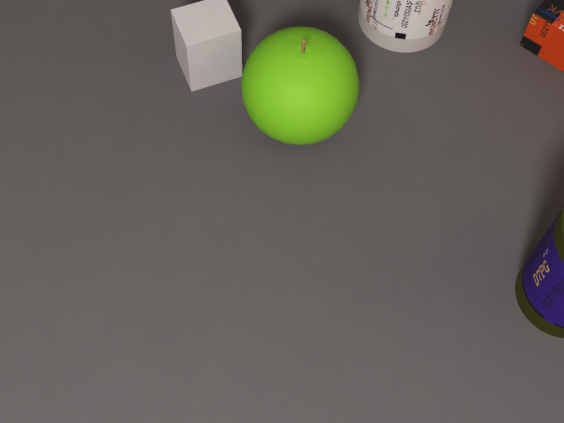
Prompt: What distance separates the block near (207,43) from the camera? Don't use digits.
Response: Five hundred fifty-two millimetres

Prompt: Estimate the camera's range to the point at (472,23). Don't use digits.
Response: Six hundred twenty-seven millimetres

Prompt: Distance between the point at (314,295) and the block near (207,43) please
Don't use digits.
Response: One hundred seventy-nine millimetres

Prompt: If I'm looking through this camera, how far away is the point at (394,14)? Don't use digits.
Response: Five hundred eighty millimetres

Prompt: distance from camera to the point at (439,344)? Don't use digits.
Response: Five hundred ten millimetres

Prompt: What distance is there between the point at (394,14) and the point at (436,137)? Don't use digits.
Response: Eighty-nine millimetres

Prompt: How far into the scene is the point at (314,295), counting from the camera? Don't use digits.
Response: Five hundred twenty-two millimetres

Prompt: Is the point at (260,60) less than 260 millimetres from the camera?
Response: Nope

